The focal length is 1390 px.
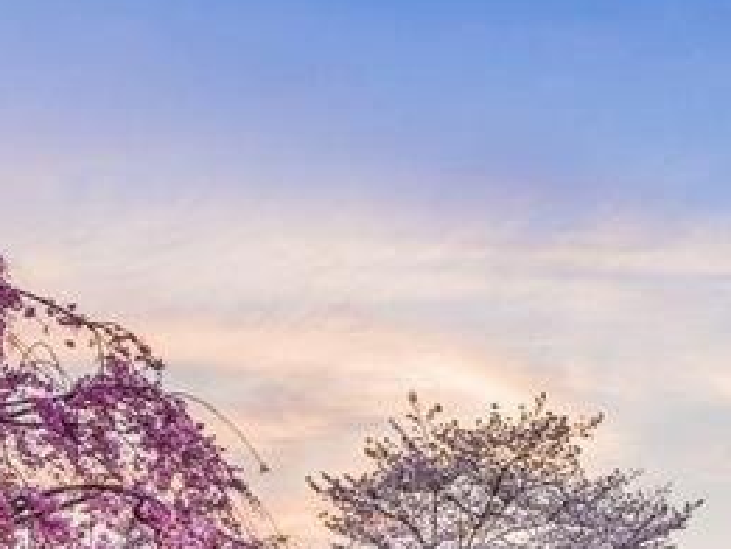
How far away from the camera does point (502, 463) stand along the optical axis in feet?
80.7

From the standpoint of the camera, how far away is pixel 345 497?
2493cm

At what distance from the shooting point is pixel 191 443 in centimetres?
712

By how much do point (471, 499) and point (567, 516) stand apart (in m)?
1.81

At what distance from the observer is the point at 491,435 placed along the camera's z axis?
2485 cm

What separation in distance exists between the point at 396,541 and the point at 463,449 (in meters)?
2.10

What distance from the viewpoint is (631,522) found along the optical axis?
2501 cm

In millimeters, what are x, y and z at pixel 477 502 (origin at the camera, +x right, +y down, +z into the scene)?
(2011, 4096, 24733)

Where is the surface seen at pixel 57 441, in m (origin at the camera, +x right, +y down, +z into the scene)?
(-1.52, 0.83, 7.04)

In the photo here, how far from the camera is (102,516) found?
6.97 meters

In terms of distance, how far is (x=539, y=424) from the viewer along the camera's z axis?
81.8 ft

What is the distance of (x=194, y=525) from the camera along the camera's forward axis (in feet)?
22.6

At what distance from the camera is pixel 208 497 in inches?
281

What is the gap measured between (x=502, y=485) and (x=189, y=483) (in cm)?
1802

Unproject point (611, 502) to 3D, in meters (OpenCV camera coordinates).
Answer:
(4.57, 4.23, 25.38)
